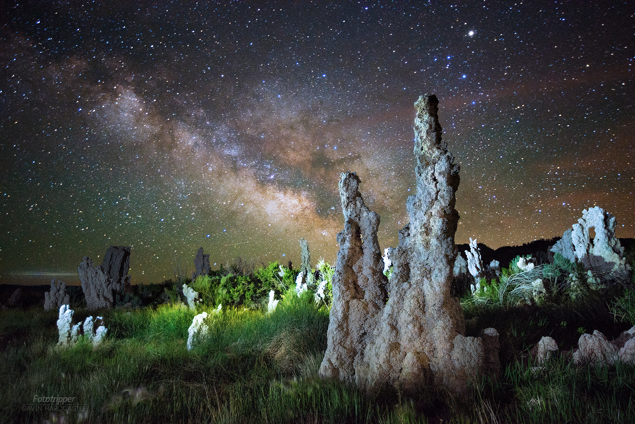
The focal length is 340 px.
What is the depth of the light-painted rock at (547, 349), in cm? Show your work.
Opposite edges: (543, 336), (543, 363)
Actual size ≈ 36.3 cm
Apparent size = 363 - 336 = 27 px
Distance = focal length · actual size / apparent size = 340 · 36.3 / 27 = 457.1 cm
